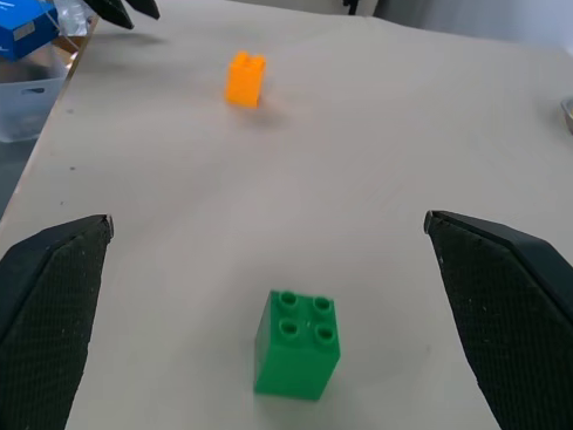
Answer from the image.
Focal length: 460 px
Printing this photo line by line beginning at the top, would the green cube seen at (297, 348) start printing earlier than the orange-yellow cube seen at (247, 69)? Answer in JSON. -> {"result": "no"}
Advising a photographer using on-camera flash on two matching objects: which risks being overexposed, the green cube seen at (297, 348) or the orange-yellow cube seen at (247, 69)? Answer in JSON. -> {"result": "the green cube"}
If paint floods the photo upward from the bottom, does the green cube seen at (297, 348) stay clear of it longer than the orange-yellow cube seen at (247, 69)? Answer in JSON. -> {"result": "no"}
